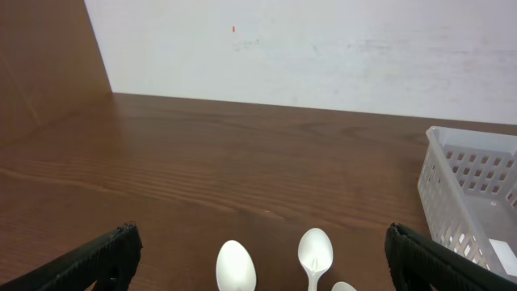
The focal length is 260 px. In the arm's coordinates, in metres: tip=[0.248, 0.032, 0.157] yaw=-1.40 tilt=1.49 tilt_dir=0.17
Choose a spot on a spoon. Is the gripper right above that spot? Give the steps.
Spoon: at (315, 247)
Where the gripper would land: below the picture
Error right in the picture ≈ 0.062 m
Error up in the picture ≈ 0.121 m
Picture right, in the arm's axes = (cos(yaw), sin(yaw)) = (cos(-1.40), sin(-1.40)) = (0.170, -0.985)
Picture up, in the arm's axes = (-sin(yaw), cos(yaw)) = (0.985, 0.170)
Move = error right * picture right + error up * picture up = 0.062 * (0.170, -0.985) + 0.121 * (0.985, 0.170) = (0.130, -0.040) m
New position = tip + move = (0.248, 0.032) + (0.130, -0.040) = (0.378, -0.008) m
Distance to move = sqrt(0.130^2 + (-0.040)^2) = 0.136 m
Lined up (within 0.02 m)? 0.136 >= 0.02, so no
